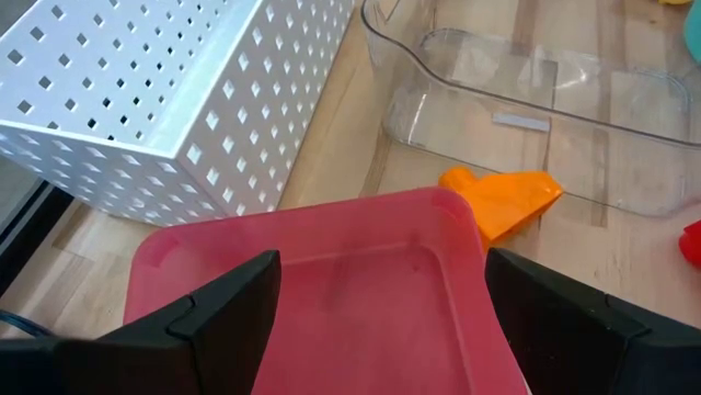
In the approach direction, what's the distance between the fingertips and the pink tray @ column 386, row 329?
(A) 15.7 centimeters (B) 2.8 centimeters (C) 8.9 centimeters (D) 5.0 centimeters
(C) 8.9 centimeters
How far sideways must you move the gripper to be aligned with the white perforated basket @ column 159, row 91?
(A) 18.5 centimeters right (B) 18.5 centimeters left
(B) 18.5 centimeters left
Approach-axis distance from fingertips to the white perforated basket, please.
(A) 12.3 centimeters (B) 23.2 centimeters
(B) 23.2 centimeters
In the tool frame, where vertically is the white perforated basket compared with the gripper's line of pointing?
(A) 4.0 centimeters up (B) 4.0 centimeters down
(A) 4.0 centimeters up
What's the vertical misalignment between the gripper heading and the pink tray, seen in the wrist cam?
(A) 9.9 centimeters up (B) 9.9 centimeters down
(B) 9.9 centimeters down
